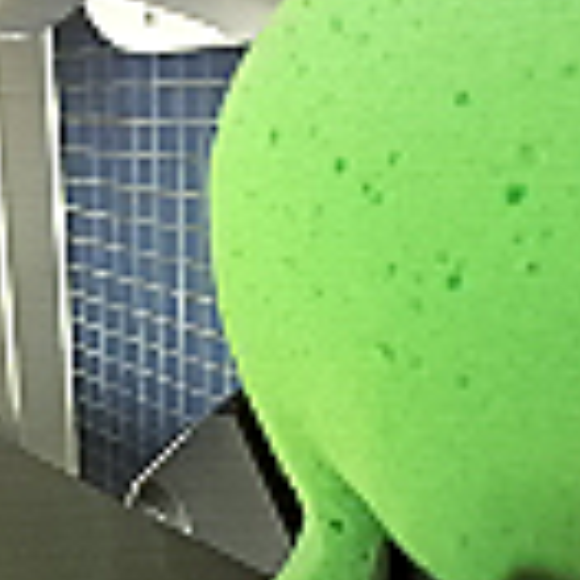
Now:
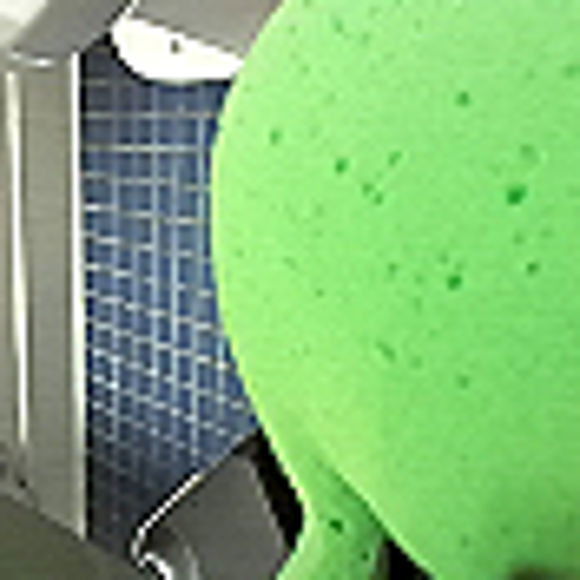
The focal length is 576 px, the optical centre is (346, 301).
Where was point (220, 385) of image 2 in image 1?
[206, 352]
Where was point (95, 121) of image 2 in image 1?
[74, 95]
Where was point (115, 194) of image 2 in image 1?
[95, 167]
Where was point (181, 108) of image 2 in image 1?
[159, 81]
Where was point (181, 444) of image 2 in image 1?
[169, 411]
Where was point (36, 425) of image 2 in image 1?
[25, 391]
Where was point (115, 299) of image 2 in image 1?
[102, 274]
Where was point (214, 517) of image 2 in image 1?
[200, 471]
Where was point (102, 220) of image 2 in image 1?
[83, 194]
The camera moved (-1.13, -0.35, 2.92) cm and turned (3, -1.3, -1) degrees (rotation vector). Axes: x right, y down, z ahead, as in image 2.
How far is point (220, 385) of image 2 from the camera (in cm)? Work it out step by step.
In image 1: (206, 352)
Lens distortion: small
Corrected for the turn = (206, 352) rotated by (-3, 1.3, 1) degrees = (218, 380)
Disparity in y = 380 - 385 = -5 px, too small to triangulate
Depth: about 90.2 cm
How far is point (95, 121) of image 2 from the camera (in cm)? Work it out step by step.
In image 1: (74, 95)
Lens distortion: small
Corrected for the turn = (74, 95) rotated by (-3, 1.3, 1) degrees = (98, 126)
Disparity in y = 126 - 121 = 5 px, too small to triangulate
Depth: about 101.8 cm
